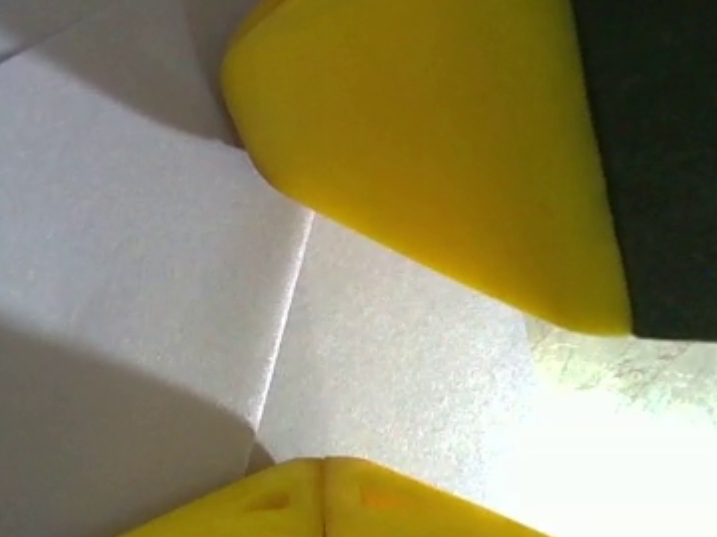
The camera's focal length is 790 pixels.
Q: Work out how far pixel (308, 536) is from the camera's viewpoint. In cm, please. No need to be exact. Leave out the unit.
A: 7
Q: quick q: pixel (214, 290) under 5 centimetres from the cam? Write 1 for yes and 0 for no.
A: 0
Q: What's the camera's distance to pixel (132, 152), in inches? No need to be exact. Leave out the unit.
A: 3
